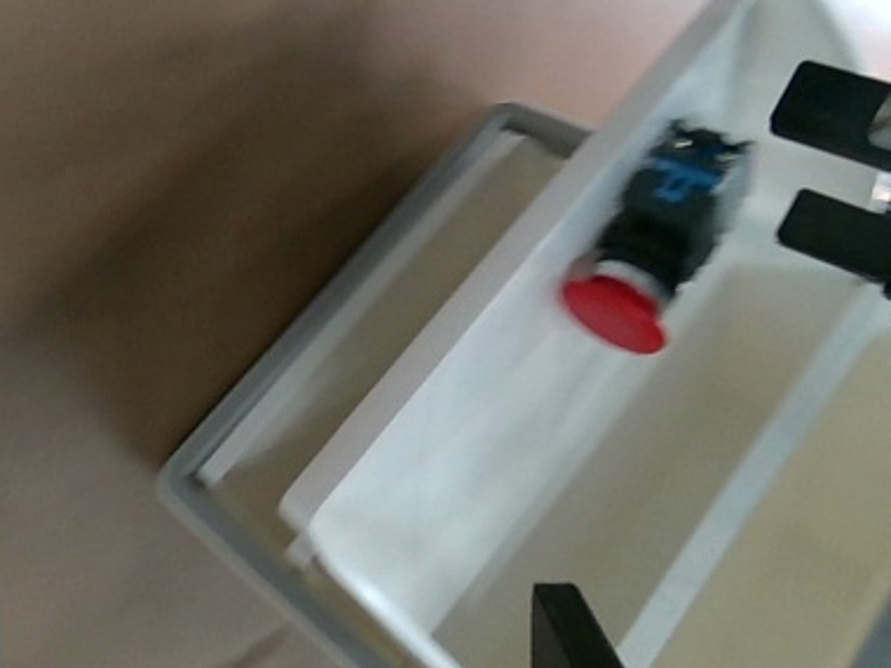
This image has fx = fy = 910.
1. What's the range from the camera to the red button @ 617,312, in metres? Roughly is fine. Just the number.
0.34
